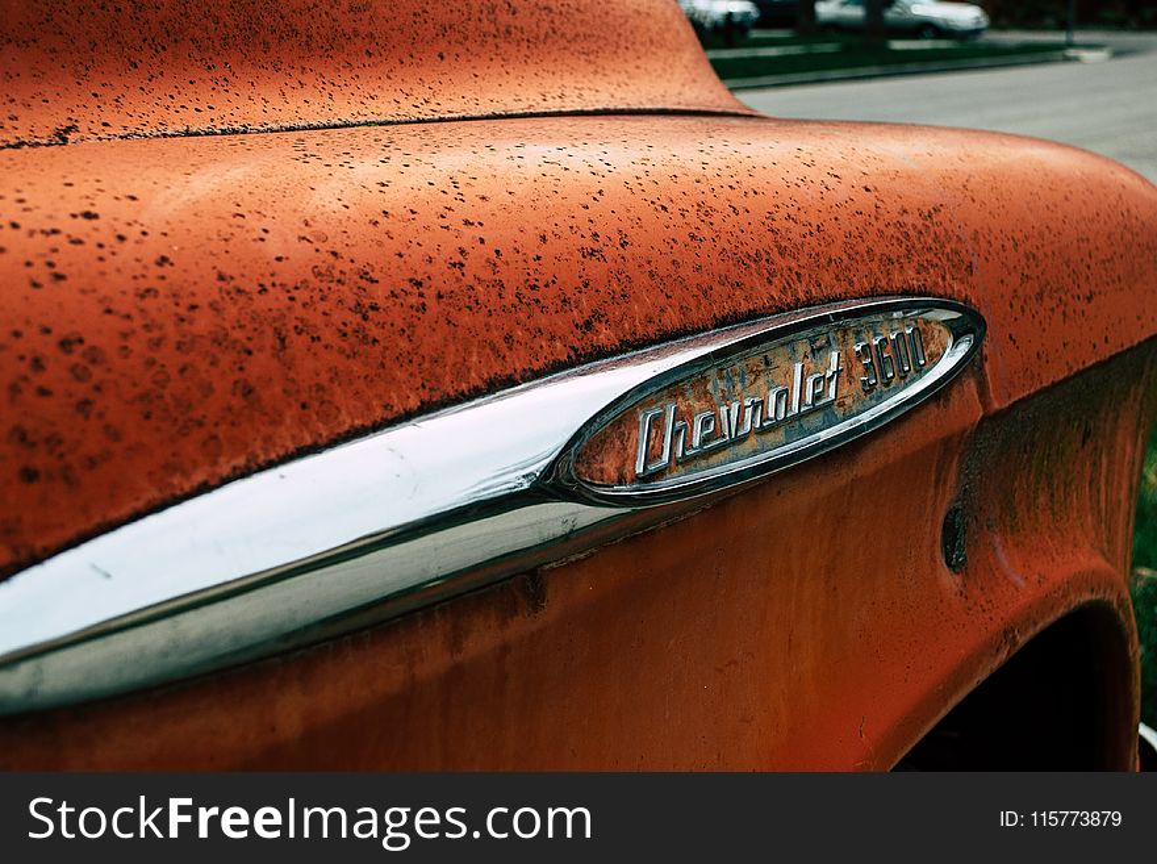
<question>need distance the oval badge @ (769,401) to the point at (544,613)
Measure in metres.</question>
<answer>About 0.166 metres</answer>
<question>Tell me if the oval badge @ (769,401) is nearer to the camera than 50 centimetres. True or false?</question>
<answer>False</answer>
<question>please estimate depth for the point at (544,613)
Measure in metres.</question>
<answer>About 0.819 metres</answer>
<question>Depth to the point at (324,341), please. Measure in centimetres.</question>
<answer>About 77.1 centimetres</answer>
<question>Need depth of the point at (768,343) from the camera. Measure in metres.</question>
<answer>About 0.908 metres</answer>
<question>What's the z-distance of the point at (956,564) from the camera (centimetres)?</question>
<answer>About 108.2 centimetres</answer>
